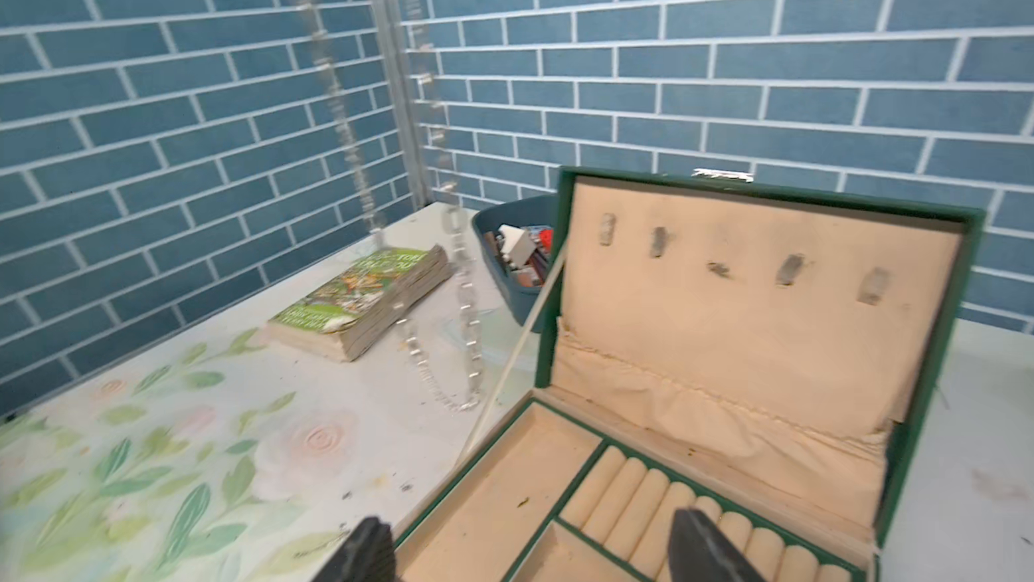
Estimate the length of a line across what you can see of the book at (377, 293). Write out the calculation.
True size ≈ 21.3 cm
Edges: (299, 347), (443, 250)
Size in the image = √((443 - 299)² + (347 - 250)²) = 174 px
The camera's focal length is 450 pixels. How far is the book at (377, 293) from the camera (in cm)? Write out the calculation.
Distance = focal length × true size / size in the image = 450 × 21.3 / 174 = 55.1 cm
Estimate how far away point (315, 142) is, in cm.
76.0
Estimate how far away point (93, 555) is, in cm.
34.1
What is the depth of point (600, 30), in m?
0.596
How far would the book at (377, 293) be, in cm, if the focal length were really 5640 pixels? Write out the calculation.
Distance = focal length × true size / size in the image = 5640 × 21.3 / 174 = 690.4 cm
